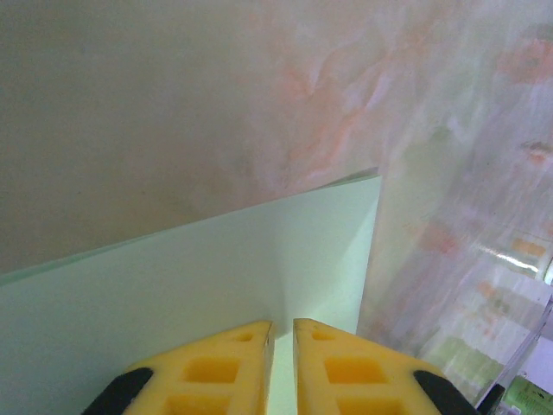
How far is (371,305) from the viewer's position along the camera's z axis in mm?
129

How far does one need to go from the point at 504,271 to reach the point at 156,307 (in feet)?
0.881

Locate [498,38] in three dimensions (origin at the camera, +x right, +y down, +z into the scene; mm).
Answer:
(80, -61, 121)

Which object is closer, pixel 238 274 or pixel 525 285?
pixel 238 274

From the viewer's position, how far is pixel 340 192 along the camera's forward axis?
93 millimetres

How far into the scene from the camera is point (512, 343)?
16.30 inches

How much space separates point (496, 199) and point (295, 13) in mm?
167

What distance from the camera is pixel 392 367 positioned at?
65 mm

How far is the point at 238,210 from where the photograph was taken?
73 mm

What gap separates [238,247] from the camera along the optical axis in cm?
7.6

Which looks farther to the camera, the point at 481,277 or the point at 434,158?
the point at 481,277

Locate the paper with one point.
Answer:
(217, 276)

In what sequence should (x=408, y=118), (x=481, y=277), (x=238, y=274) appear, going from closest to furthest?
(x=238, y=274), (x=408, y=118), (x=481, y=277)

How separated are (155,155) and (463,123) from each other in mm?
116

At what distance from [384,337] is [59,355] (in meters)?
0.126

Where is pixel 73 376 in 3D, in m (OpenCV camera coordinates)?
(-0.037, 0.031, 0.061)

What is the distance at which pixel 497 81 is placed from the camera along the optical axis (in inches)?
5.24

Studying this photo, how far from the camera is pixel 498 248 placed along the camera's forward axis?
0.717ft
